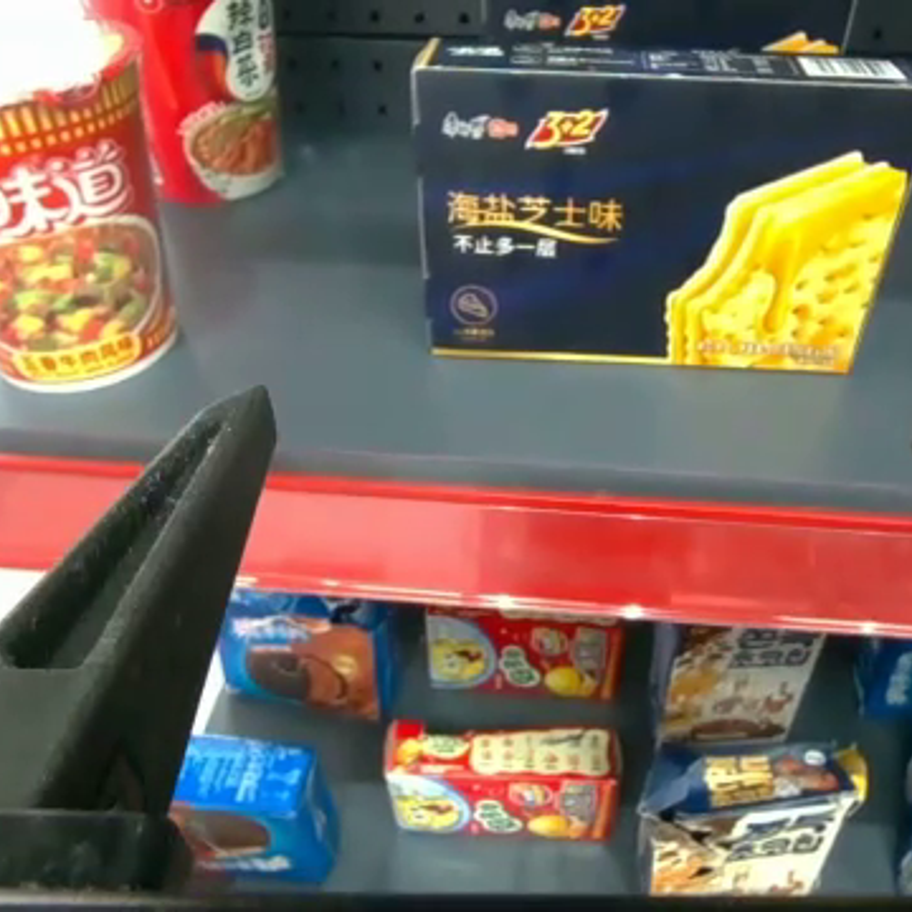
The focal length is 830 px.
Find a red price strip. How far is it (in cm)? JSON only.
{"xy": [556, 538], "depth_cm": 25.4}
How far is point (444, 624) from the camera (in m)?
0.601
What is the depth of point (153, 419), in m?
0.263
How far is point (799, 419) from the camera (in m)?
0.279
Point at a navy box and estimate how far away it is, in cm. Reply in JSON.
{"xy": [670, 203], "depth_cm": 25.8}
